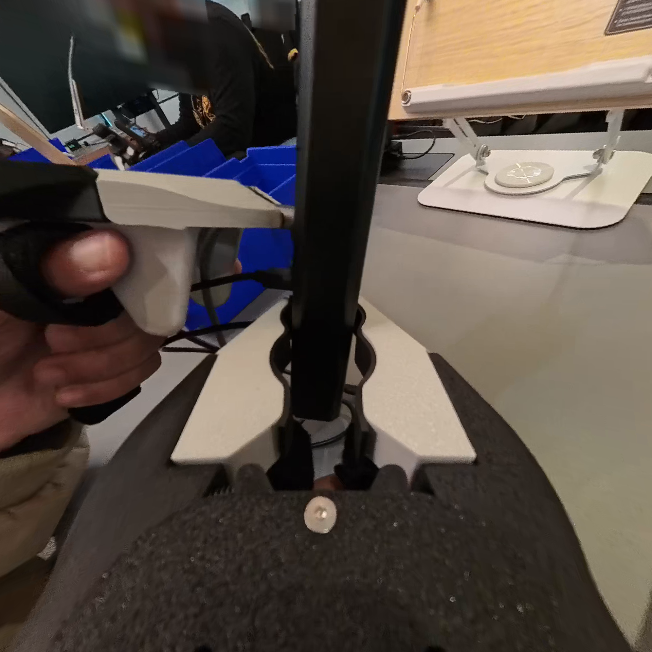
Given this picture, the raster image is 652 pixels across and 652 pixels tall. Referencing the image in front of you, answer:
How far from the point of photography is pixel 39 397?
0.425 feet

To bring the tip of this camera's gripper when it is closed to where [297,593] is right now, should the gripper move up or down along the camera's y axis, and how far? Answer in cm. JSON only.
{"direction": "down", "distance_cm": 5.5}

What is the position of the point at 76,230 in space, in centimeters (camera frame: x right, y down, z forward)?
(-8.3, -3.2, 9.1)

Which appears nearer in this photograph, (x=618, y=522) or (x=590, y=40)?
(x=618, y=522)

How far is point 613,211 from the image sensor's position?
0.278 meters

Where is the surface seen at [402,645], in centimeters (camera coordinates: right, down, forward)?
(1.0, 4.3, 3.7)

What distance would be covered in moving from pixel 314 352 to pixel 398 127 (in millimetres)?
726

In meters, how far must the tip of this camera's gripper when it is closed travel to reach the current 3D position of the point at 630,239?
0.310

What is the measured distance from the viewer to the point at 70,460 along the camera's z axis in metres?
0.196

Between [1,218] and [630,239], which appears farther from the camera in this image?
[630,239]

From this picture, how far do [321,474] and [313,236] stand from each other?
17.7 cm

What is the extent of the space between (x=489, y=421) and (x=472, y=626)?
0.043 meters

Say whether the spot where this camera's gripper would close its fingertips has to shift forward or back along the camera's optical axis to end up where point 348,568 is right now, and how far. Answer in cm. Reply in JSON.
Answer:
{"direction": "back", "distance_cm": 10.9}

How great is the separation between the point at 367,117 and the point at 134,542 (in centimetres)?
10.7

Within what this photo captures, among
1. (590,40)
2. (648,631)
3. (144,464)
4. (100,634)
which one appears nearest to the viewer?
(100,634)

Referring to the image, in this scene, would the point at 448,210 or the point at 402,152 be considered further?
the point at 402,152

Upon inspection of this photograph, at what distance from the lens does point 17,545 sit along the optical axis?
160mm

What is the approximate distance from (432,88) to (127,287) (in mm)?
325

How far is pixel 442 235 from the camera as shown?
1.108 ft

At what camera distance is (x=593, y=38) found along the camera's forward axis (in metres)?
0.202

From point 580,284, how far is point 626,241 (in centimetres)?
7.3

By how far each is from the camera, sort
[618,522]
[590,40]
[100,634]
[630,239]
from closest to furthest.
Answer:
[100,634]
[618,522]
[590,40]
[630,239]

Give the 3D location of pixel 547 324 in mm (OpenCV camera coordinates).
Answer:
(182, -2, 225)

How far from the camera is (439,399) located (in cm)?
7.7

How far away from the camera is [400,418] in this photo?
7.2cm

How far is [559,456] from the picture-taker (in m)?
0.168

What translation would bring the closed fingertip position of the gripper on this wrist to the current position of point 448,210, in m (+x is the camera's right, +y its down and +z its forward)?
(0.167, -0.141, 0.217)
